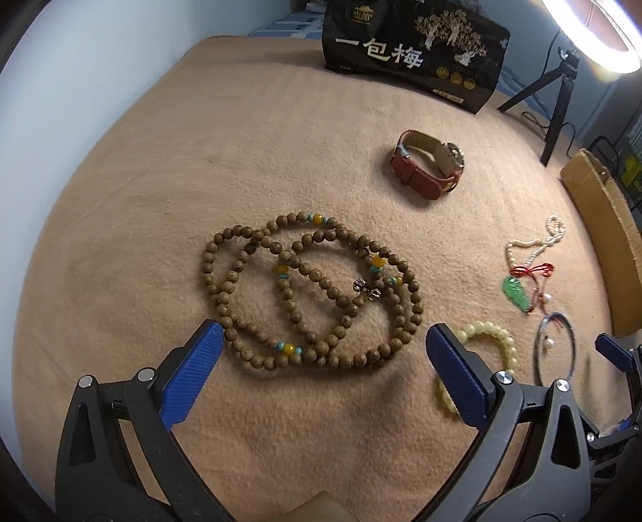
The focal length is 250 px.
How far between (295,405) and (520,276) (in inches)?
6.99

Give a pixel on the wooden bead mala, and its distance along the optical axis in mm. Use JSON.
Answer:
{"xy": [312, 293], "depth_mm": 128}

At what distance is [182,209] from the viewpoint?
145mm

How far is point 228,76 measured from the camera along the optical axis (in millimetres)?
239

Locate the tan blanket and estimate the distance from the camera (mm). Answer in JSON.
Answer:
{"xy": [200, 160], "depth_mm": 166}

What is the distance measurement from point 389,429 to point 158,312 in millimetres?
140

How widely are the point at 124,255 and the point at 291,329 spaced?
0.123 m

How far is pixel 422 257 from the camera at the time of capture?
14.3 cm

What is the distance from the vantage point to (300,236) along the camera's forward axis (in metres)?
0.143

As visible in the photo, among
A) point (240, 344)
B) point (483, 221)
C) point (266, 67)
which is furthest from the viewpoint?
point (266, 67)

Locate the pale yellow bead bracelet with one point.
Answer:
(487,353)

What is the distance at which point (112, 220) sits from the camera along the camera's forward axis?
0.451ft

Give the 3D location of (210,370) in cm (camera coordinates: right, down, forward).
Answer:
(-4.9, 5.1, 9.1)

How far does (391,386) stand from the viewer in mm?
109

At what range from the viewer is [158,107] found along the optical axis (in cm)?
20.6

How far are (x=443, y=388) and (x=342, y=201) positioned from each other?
12.9 centimetres

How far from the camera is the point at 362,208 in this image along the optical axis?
15.6cm

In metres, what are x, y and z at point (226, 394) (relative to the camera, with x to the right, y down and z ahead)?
(-0.048, 0.070, 0.102)

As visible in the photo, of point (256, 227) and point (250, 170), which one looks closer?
point (256, 227)
